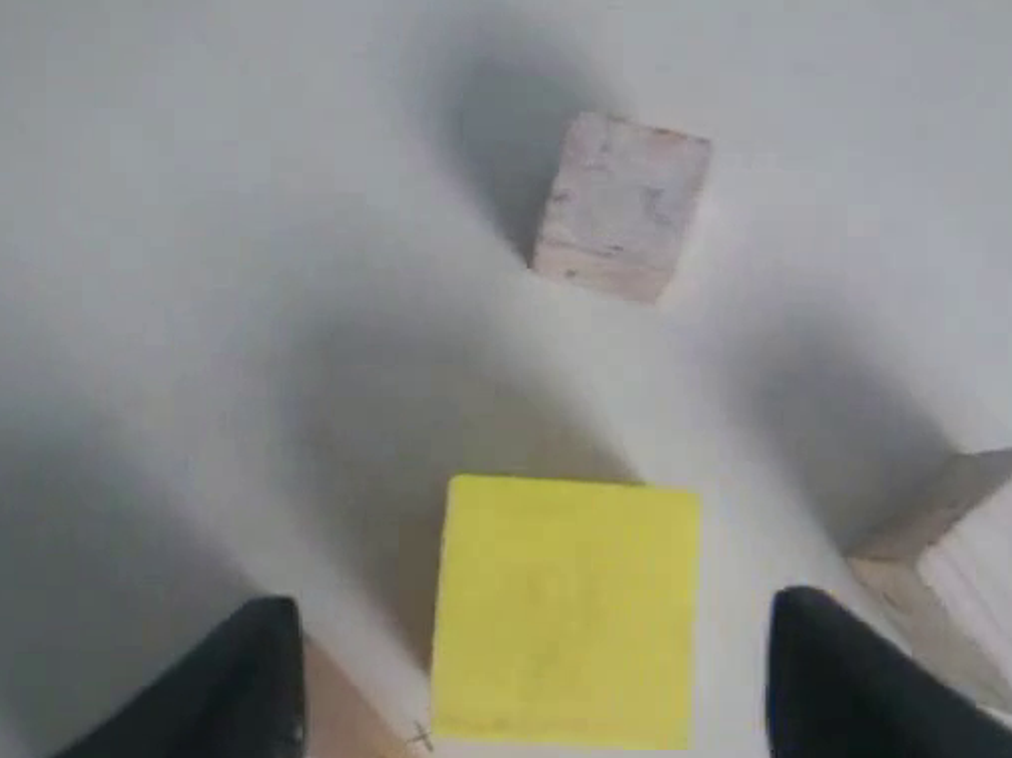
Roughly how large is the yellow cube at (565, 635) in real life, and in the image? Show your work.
Physical span ≈ 5.9 cm
Edges: (559, 743), (574, 483)
Span in the image = √((574 − 559)² + (743 − 483)²) = 260 px
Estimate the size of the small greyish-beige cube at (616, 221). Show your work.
Physical span ≈ 4.9 cm
Edges: (597, 290), (644, 126)
Span in the image = √((644 − 597)² + (290 − 126)²) = 171 px
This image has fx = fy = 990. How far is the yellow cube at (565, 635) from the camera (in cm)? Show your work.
Depth = focal length × physical span / span in the image = 990 × 5.9 / 260 = 22.5 cm
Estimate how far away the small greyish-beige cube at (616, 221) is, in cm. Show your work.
Depth = focal length × physical span / span in the image = 990 × 4.9 / 171 = 28.4 cm
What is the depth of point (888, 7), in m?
0.321
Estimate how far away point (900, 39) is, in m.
0.319
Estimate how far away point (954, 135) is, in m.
0.315
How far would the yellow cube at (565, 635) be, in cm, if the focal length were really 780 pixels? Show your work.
Depth = focal length × physical span / span in the image = 780 × 5.9 / 260 = 17.7 cm
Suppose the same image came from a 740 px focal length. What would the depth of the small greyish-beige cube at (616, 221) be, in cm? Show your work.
Depth = focal length × physical span / span in the image = 740 × 4.9 / 171 = 21.2 cm
